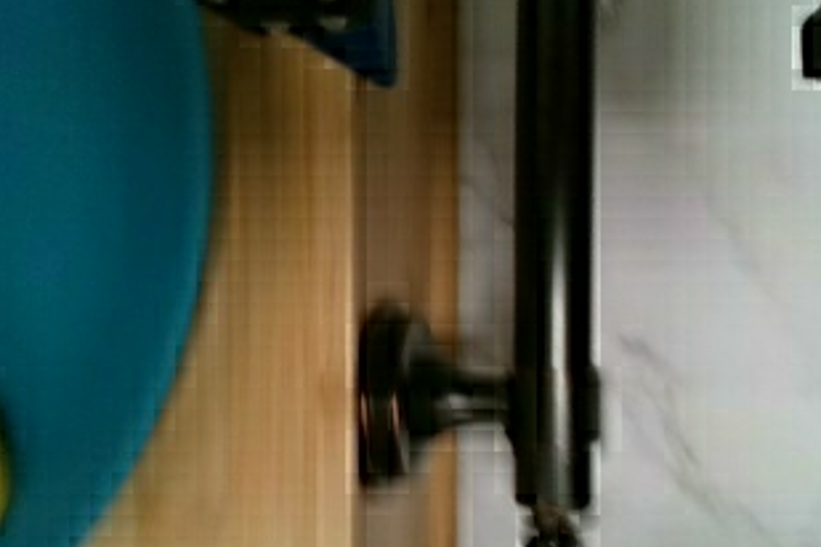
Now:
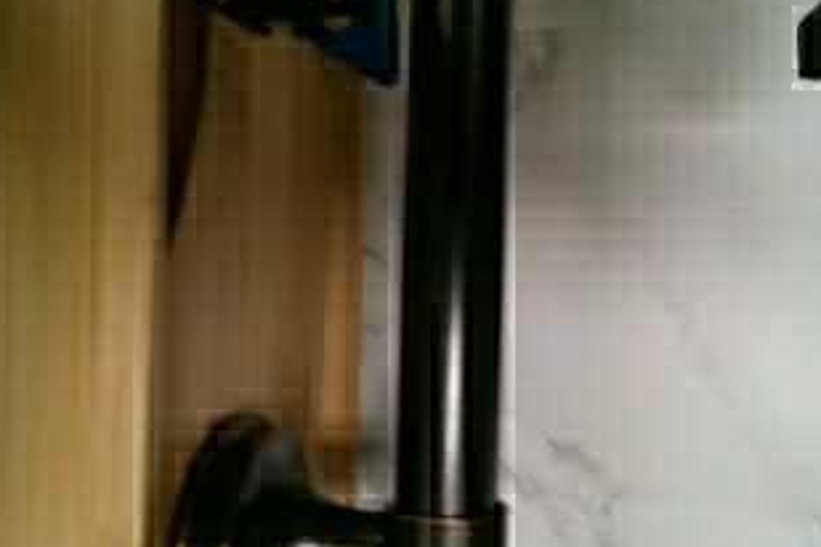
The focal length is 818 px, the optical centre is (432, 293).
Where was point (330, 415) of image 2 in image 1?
[439, 310]
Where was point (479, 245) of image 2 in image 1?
[581, 162]
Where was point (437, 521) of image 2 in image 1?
[548, 373]
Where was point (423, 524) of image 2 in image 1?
[540, 378]
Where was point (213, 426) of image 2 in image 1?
[374, 307]
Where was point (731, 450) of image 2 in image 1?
[774, 340]
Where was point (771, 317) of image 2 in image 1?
[809, 228]
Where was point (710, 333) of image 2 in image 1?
[757, 243]
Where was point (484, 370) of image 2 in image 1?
[586, 260]
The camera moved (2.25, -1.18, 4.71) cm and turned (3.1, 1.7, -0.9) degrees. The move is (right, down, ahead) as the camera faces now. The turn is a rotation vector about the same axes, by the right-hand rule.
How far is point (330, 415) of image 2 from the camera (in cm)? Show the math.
In image 1: (439, 310)
Lens distortion: small
Corrected for the turn = (439, 310) rotated by (-3.1, -1.7, 0.9) degrees = (414, 354)
Shift in x = 414 - 330 = 84 px
Pixels from centre = 414 - 432 = -18 px
Depth = (focal length * move right - pixels from centre * move ahead) / shift = (818 * 2.25 - (-18) * 4.71) / 84 = (1840.5 - (-84.78)) / 84 = 1925.28 / 84 = 22.9 cm
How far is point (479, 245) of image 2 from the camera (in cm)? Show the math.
In image 1: (581, 162)
Lens distortion: small
Corrected for the turn = (581, 162) rotated by (-3.1, -1.7, 0.9) degrees = (557, 210)
Shift in x = 557 - 479 = 78 px
Pixels from centre = 557 - 432 = 125 px
Depth = (focal length * move right - pixels from centre * move ahead) / shift = (818 * 2.25 - 125 * 4.71) / 78 = (1840.5 - 588.75) / 78 = 1251.75 / 78 = 16.0 cm
